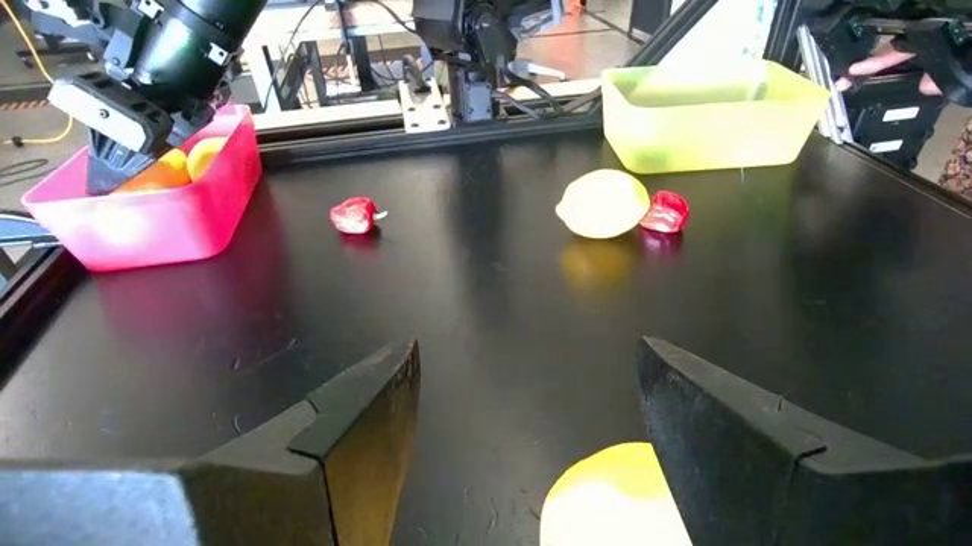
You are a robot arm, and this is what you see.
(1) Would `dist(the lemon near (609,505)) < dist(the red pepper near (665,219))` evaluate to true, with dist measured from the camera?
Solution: yes
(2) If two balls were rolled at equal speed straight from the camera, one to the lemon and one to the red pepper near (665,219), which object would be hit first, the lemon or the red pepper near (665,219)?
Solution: the lemon
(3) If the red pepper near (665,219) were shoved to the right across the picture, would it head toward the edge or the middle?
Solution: the edge
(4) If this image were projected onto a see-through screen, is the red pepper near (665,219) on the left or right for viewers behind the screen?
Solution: left
